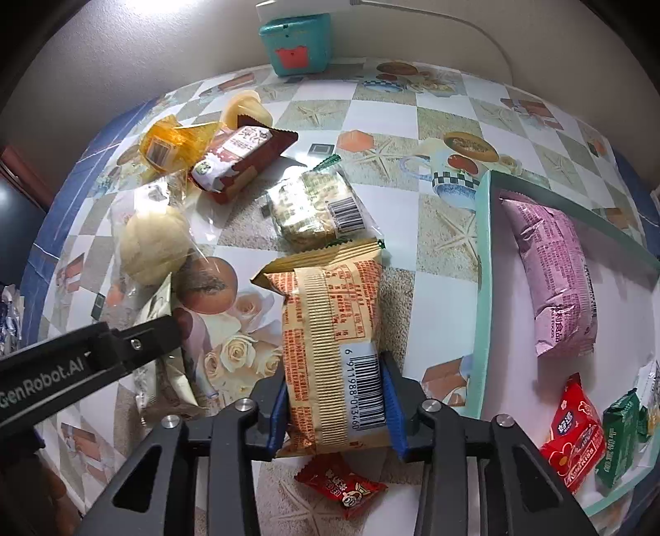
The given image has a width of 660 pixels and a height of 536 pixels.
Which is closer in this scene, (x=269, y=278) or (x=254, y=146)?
(x=269, y=278)

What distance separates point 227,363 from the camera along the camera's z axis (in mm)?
135

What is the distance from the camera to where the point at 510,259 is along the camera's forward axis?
0.136 metres

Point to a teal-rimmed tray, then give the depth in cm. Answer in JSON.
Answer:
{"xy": [484, 289], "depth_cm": 11.6}

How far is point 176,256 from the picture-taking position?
0.468ft

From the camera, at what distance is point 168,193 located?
14.4cm

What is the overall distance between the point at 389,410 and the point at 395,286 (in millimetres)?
73

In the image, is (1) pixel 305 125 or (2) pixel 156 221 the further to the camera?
(1) pixel 305 125

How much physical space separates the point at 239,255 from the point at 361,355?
0.106 m

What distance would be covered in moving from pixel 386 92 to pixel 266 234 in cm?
20.9

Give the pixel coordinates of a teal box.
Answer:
(295, 43)

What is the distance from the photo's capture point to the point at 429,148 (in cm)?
17.4

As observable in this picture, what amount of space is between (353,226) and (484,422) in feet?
0.368

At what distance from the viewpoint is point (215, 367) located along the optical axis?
0.135 m

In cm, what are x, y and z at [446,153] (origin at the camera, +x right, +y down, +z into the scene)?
(9.2, -11.2, 17.1)

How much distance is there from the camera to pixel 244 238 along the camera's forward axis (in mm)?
161

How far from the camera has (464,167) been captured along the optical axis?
0.165 m

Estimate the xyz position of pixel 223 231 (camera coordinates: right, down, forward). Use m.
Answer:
(-0.079, -0.042, 0.165)

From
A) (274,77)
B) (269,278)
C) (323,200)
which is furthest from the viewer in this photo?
(274,77)

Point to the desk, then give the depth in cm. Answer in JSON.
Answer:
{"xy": [387, 124], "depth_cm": 18.7}
